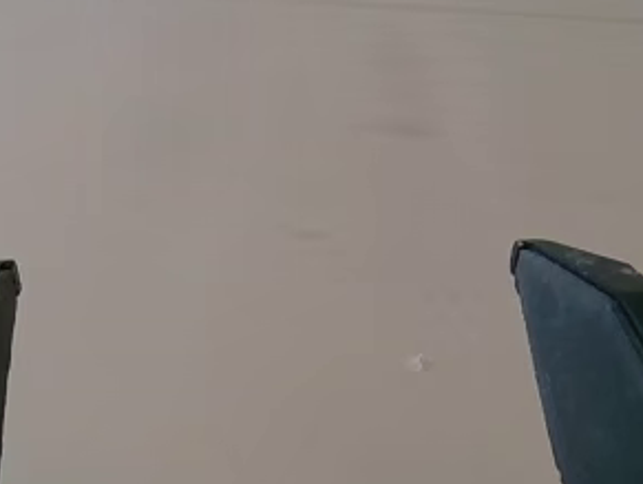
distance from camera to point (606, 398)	10.1 centimetres
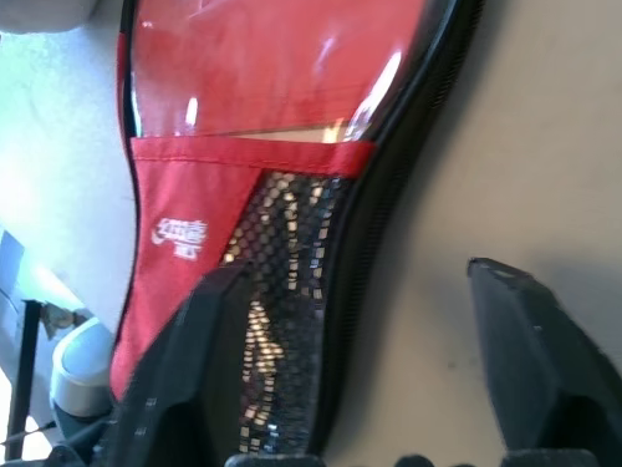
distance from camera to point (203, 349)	8.5 centimetres
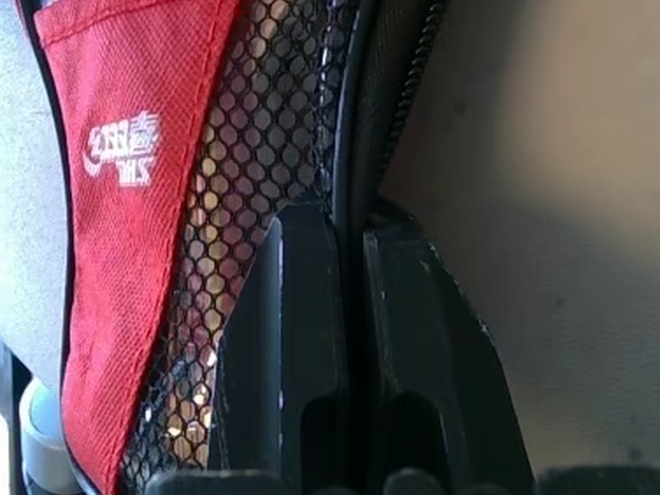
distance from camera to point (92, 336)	15.9 centimetres
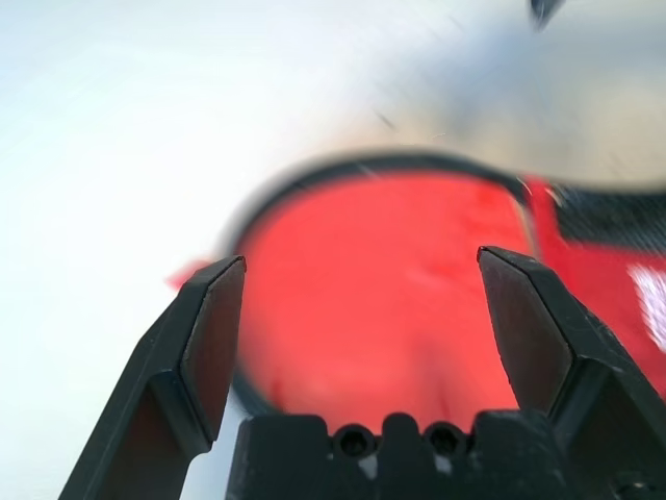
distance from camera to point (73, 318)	22.0 centimetres
